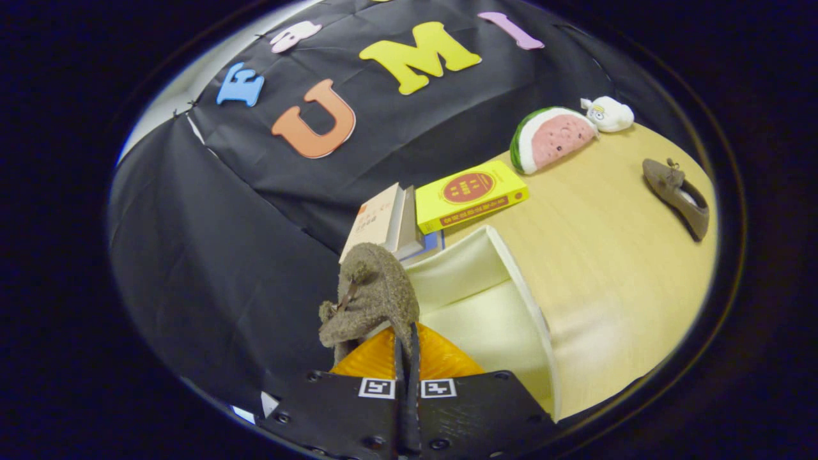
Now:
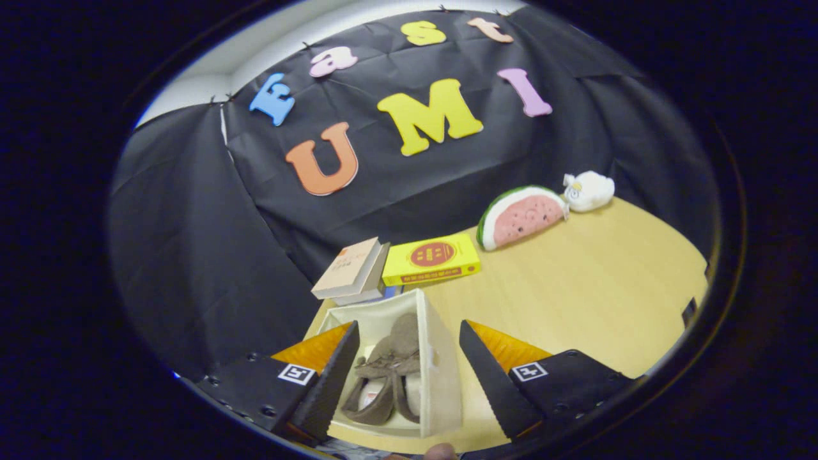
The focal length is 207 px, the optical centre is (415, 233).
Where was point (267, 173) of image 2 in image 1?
[256, 154]
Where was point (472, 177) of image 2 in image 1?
[484, 107]
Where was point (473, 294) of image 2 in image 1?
[530, 224]
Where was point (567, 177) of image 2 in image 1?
[584, 101]
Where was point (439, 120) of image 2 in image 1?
[432, 57]
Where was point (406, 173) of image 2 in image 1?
[411, 112]
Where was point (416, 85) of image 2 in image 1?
[396, 31]
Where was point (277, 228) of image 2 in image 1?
[284, 206]
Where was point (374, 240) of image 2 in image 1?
[395, 187]
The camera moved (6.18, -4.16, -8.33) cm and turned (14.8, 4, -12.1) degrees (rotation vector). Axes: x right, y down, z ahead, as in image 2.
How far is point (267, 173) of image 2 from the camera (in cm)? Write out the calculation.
Match in image 1: (256, 154)
Lens distortion: too large to triangulate
Estimated depth: about 78.4 cm
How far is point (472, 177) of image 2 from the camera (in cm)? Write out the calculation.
Match in image 1: (484, 107)
Lens distortion: too large to triangulate
Estimated depth: about 79.1 cm
